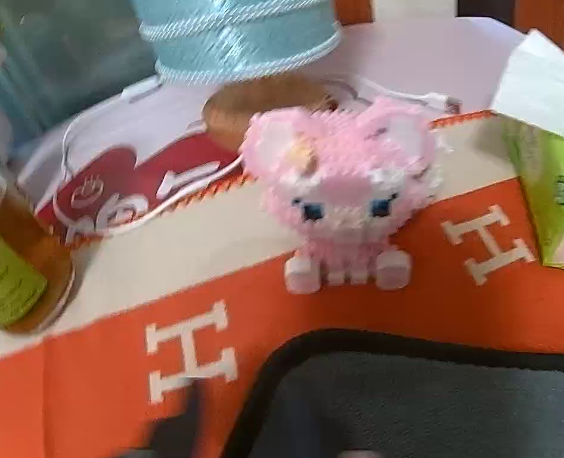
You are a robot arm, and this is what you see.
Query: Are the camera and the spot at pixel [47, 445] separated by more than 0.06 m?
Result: yep
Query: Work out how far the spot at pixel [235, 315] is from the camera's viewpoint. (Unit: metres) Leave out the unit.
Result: 0.178
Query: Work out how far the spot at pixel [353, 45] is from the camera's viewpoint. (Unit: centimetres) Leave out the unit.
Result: 38.9
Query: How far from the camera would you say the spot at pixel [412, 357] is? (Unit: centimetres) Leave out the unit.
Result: 13.7
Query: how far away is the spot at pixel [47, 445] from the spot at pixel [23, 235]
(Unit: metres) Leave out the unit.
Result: 0.117
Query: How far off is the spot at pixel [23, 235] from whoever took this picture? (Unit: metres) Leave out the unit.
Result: 0.166
